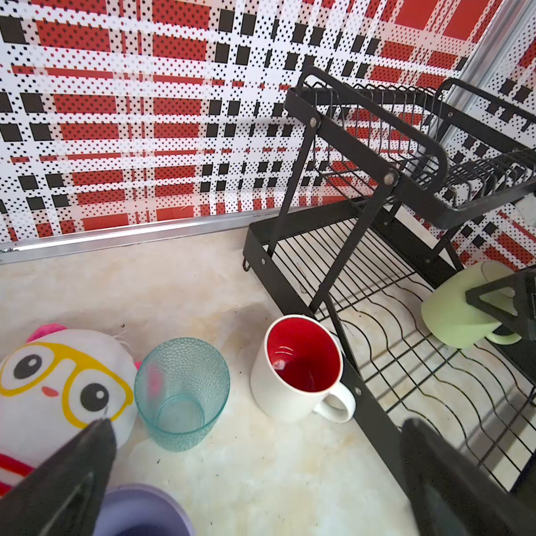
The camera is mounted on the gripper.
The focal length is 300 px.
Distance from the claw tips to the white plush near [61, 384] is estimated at 21.5cm.
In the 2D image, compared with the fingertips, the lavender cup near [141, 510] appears lower.
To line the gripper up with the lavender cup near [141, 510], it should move 7.4cm left and 13.7cm down.
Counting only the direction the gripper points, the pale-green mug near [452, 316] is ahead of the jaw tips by 26.8cm.
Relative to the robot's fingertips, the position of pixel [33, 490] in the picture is lower.
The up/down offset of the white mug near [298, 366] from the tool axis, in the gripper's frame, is 18.6cm down.
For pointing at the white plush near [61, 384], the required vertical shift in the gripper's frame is down.
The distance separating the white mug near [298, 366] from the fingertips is 29.1cm.
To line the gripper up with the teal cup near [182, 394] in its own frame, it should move 7.8cm left and 18.0cm down.
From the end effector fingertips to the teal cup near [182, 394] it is 26.1cm.
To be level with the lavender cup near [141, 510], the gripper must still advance 4.6cm.
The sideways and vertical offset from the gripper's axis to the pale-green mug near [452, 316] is 26.5cm right and 15.0cm down.
